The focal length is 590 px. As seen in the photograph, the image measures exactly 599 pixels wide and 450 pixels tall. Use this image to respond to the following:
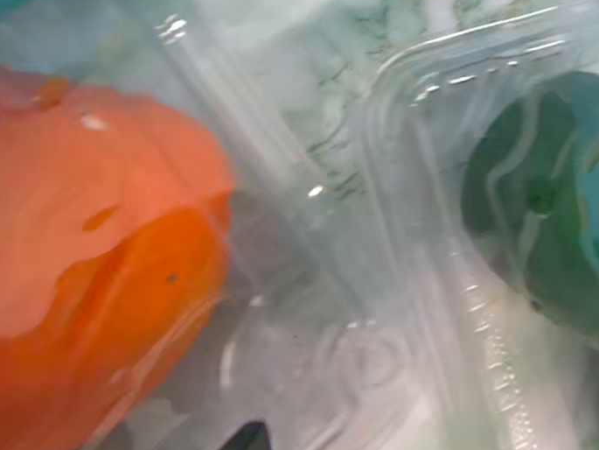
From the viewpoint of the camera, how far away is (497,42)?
0.195m

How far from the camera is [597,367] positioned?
0.181 meters

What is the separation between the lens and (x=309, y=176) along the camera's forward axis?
0.639ft

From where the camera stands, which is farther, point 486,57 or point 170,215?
point 486,57

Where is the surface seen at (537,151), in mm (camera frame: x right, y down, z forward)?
(61, -17, 143)

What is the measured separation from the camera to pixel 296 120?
197mm

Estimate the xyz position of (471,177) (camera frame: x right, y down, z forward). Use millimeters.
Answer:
(50, -12, 167)

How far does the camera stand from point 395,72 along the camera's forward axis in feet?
0.644

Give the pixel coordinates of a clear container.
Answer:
[203, 64]

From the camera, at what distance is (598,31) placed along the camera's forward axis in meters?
0.192

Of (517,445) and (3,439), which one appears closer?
(3,439)

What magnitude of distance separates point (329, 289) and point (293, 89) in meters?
0.061

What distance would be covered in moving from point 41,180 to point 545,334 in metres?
0.141

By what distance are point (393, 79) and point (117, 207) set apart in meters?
0.099

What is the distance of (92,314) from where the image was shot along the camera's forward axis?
5.27 inches

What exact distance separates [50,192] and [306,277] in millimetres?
79

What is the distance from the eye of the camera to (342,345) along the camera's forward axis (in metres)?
0.188
